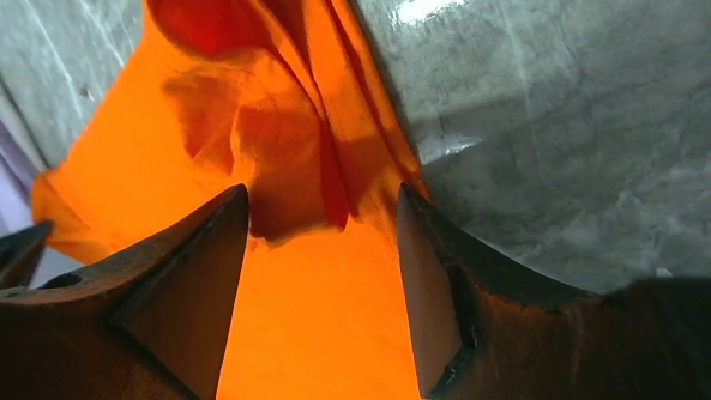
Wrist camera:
How far away along the pointing direction is the orange cloth @ column 249, row 84 from the gripper fingertips? Give it in inches. Answer in a sentence. -> The remaining forward travel before the fingers are even with the orange cloth @ column 249, row 84 is 1.5in.
My fingers vs the orange cloth @ column 249, row 84: how far apart, left to right? Give it in inches. Answer in a sentence. -> For the fingers to line up with the orange cloth @ column 249, row 84, the hand should shift 1.0in to the left.
